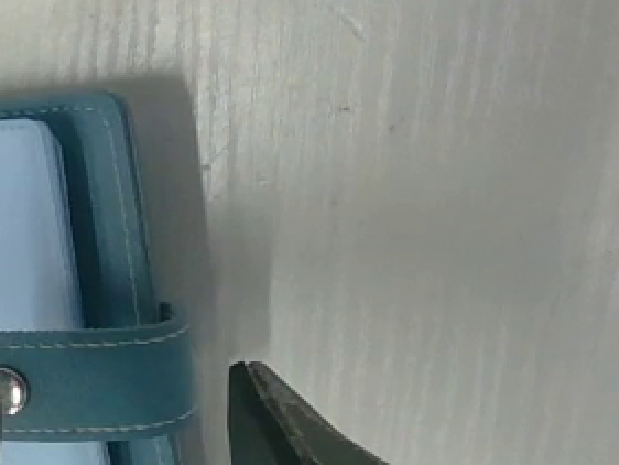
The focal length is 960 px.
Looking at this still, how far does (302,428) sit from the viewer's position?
11.2 centimetres

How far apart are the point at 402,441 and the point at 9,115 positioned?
9.8 centimetres

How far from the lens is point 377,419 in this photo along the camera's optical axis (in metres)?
0.190

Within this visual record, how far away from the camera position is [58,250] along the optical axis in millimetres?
172

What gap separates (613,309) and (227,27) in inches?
3.28

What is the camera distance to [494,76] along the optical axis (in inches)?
6.67

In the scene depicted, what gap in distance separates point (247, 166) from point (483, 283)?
0.047 m

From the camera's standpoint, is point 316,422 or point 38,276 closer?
point 316,422

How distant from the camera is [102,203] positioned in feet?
0.570

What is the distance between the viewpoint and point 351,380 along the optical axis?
189 millimetres

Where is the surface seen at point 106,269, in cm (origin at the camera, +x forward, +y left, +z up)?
(17.6, 3.8, -0.7)

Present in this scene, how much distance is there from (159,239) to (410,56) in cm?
5.9

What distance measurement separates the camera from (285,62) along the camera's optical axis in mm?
176

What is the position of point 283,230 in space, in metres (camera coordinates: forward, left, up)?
(0.184, 0.006, 0.000)

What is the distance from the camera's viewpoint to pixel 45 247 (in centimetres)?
17.2

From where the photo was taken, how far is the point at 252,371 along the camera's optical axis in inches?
5.38

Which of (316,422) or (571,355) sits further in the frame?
(571,355)

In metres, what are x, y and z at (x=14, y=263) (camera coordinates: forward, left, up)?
(0.175, 0.056, -0.006)

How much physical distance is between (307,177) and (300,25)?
0.027 meters

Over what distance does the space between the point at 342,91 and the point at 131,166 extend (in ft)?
0.133
